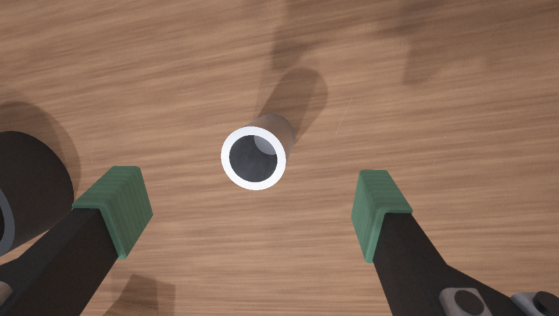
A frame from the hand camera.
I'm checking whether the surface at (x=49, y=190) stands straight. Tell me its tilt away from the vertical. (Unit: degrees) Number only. 0
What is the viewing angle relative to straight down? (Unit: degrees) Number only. 19
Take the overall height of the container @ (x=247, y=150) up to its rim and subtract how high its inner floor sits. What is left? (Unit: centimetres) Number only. 5
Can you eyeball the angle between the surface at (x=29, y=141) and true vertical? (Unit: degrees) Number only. 0
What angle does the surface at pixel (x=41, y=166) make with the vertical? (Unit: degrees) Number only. 0
